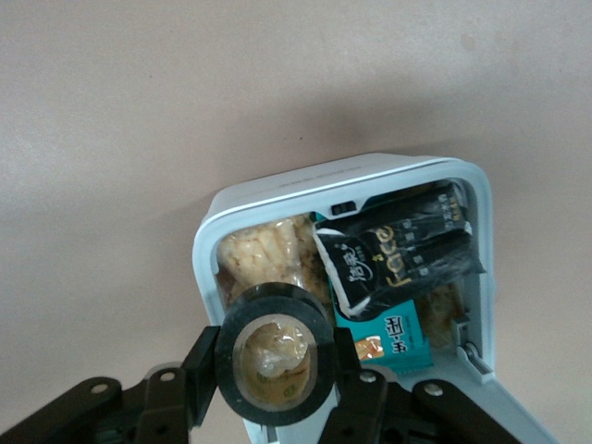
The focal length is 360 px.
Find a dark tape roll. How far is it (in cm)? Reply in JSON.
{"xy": [282, 400], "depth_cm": 14.6}
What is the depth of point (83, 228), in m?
0.263
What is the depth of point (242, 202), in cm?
17.3
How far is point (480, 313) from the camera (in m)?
0.193
